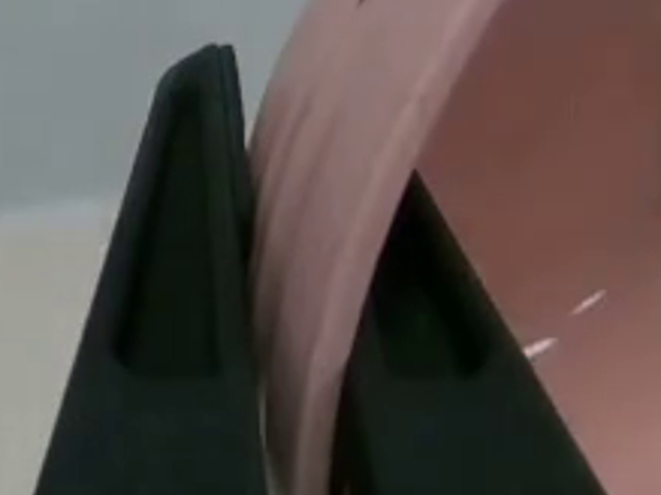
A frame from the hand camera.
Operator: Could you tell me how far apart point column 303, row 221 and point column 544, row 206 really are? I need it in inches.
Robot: 3.3 inches
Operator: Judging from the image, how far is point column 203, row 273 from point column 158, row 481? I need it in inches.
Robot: 0.9 inches
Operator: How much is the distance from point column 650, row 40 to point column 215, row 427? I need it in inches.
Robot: 4.3 inches
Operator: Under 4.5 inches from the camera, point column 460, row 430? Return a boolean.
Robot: true
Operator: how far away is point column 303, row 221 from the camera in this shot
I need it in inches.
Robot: 3.3 inches
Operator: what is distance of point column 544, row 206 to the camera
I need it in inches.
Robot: 6.3 inches
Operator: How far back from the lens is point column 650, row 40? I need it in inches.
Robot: 6.1 inches
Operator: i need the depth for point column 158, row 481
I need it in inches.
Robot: 2.8 inches
